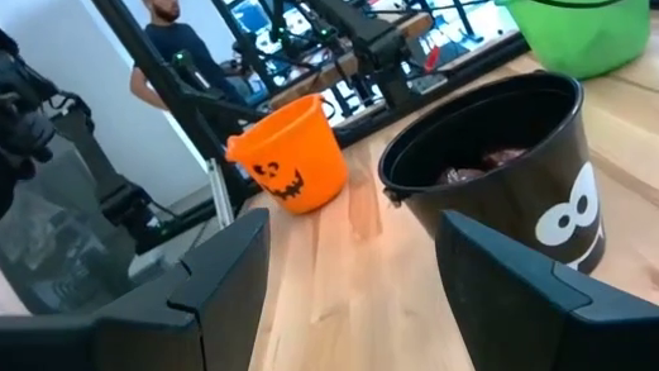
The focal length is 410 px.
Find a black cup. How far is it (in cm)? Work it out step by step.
Location: (533, 198)
Opposite edges: (390, 198), (592, 168)
Span in the image = sqrt((592 - 390)**2 + (198 - 168)**2) = 204 px
Physical span ~ 12.6 cm
Distance = focal length * physical span / span in the image = 410 * 12.6 / 204 = 25.3 cm
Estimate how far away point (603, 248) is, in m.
0.272
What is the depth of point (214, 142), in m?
0.824
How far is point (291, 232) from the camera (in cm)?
53.9
